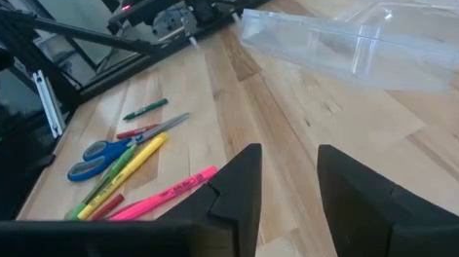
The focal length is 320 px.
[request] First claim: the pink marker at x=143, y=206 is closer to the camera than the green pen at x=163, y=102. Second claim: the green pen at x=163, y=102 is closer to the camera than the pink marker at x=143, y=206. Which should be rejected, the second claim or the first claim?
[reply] the second claim
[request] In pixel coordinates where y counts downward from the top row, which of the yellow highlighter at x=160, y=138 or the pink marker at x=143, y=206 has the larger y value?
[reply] the pink marker
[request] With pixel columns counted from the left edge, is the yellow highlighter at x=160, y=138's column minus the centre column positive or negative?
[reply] negative
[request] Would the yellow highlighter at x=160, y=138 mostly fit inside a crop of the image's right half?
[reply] no
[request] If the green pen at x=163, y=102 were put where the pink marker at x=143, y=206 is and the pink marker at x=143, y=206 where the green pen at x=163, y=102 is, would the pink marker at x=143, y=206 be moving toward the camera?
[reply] no
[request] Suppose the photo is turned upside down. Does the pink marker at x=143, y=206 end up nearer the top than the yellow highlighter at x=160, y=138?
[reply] yes
